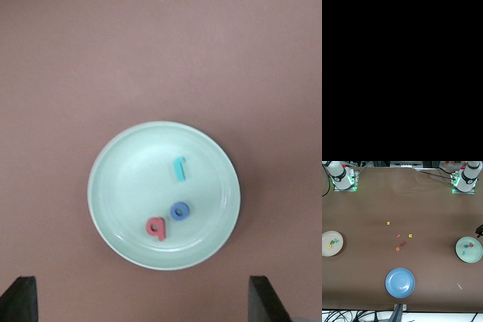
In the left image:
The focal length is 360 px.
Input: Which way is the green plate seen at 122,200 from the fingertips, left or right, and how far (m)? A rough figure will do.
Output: left by 0.05
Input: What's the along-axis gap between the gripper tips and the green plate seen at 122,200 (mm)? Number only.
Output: 321
